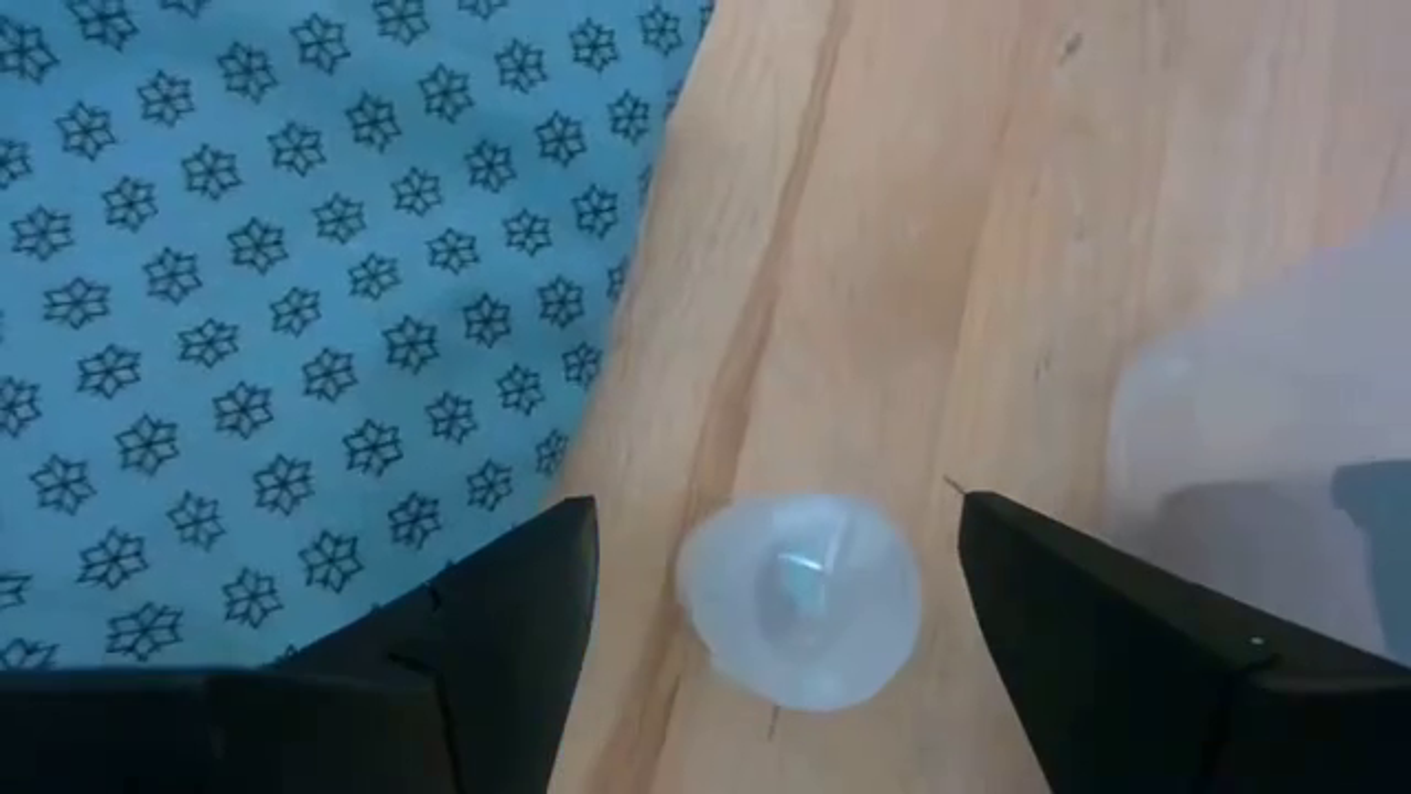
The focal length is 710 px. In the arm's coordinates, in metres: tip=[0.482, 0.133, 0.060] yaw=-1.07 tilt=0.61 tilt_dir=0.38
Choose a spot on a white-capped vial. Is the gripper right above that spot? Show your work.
White-capped vial: at (796, 596)
Spot straight below the gripper: (731, 543)
Gap right in the picture ≈ 0.016 m
Gap up in the picture ≈ -0.012 m
Picture right, in the arm's axes = (cos(yaw), sin(yaw)) = (cos(-1.07), sin(-1.07)) = (0.480, -0.877)
Picture up, in the arm's axes = (-sin(yaw), cos(yaw)) = (0.877, 0.480)
Move = gap right · picture right + gap up · picture up = 0.016 · (0.480, -0.877) + (-0.012) · (0.877, 0.480) = (-0.003, -0.020) m
Target = tip + move = (0.482, 0.133) + (-0.003, -0.020) = (0.479, 0.113) m
Length of the move = √((-0.003)² + (-0.020)²) = 0.02022 m
Lined up (within 0.02 m)? 0.02022 ≥ 0.02, so no
